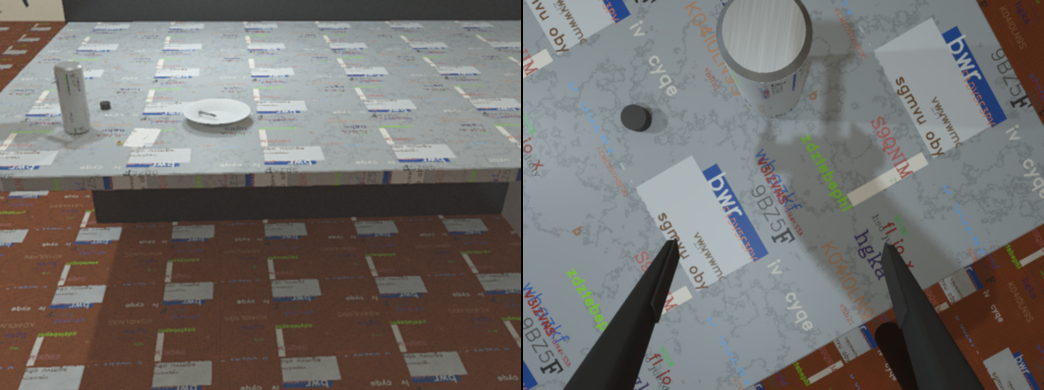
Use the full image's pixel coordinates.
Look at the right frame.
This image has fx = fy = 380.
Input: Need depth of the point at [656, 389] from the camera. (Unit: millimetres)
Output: Approximately 350 millimetres
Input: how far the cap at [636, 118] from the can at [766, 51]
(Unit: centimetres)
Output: Approximately 16.8 centimetres
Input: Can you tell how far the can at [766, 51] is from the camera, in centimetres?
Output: Approximately 20.5 centimetres
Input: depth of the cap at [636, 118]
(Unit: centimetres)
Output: Approximately 32.5 centimetres
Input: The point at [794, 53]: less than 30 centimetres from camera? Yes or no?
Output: Yes
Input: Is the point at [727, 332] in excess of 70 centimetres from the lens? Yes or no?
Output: No
